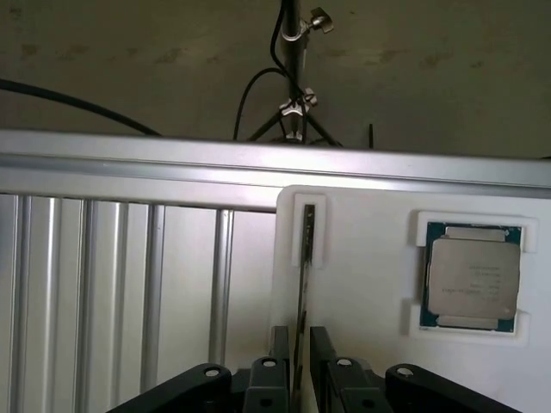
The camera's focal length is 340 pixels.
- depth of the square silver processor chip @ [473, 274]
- The depth is 16.3cm.
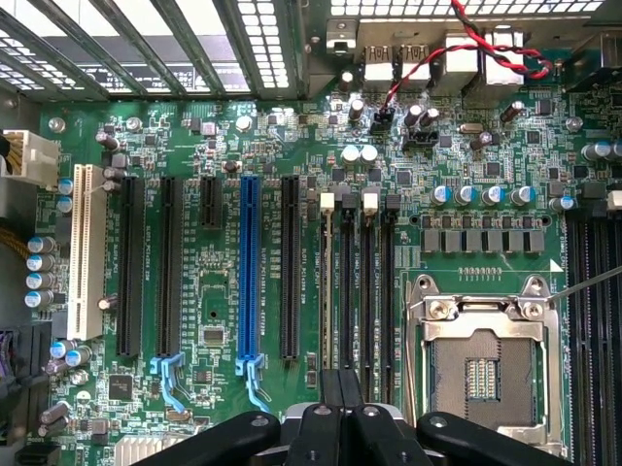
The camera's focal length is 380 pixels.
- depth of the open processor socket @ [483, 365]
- The depth is 18.9cm.
